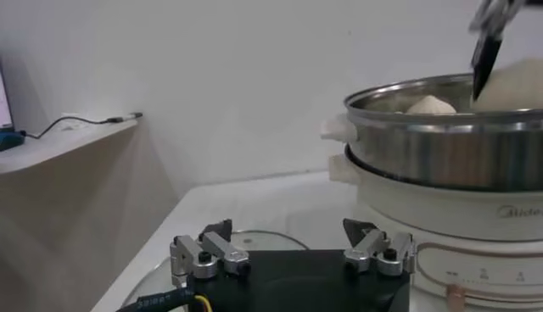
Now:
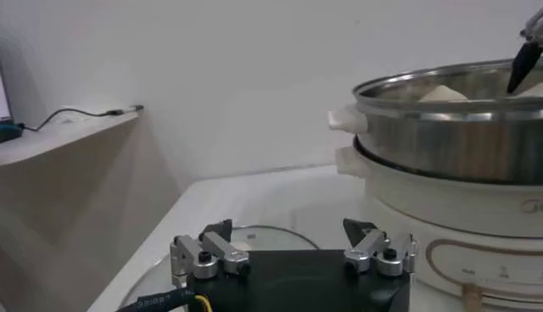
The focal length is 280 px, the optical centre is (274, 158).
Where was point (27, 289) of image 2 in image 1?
[25, 295]
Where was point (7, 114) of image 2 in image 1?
[8, 122]
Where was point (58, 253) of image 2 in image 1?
[57, 258]
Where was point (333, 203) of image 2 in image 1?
[328, 208]
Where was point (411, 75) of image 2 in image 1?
[399, 86]
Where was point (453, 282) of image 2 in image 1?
[438, 284]
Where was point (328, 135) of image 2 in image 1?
[320, 143]
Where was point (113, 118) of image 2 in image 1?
[113, 125]
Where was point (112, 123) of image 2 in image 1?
[112, 130]
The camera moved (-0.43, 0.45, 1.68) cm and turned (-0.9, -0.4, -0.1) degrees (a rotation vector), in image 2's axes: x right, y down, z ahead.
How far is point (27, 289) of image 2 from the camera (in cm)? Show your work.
Same point in image 1: (25, 295)
Lens distortion: small
Corrected for the turn = (25, 295) rotated by (0.9, 0.4, 0.1) degrees = (30, 288)
Parallax in x = 30 − 27 = 3 px, too small to triangulate
Depth by eye ≈ 97.3 cm
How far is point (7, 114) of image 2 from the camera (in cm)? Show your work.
Same point in image 1: (8, 122)
Lens distortion: small
Corrected for the turn = (8, 122) rotated by (0.9, 0.4, 0.1) degrees = (11, 117)
Parallax in x = 11 − 7 = 4 px, too small to triangulate
Depth by eye ≈ 66.5 cm
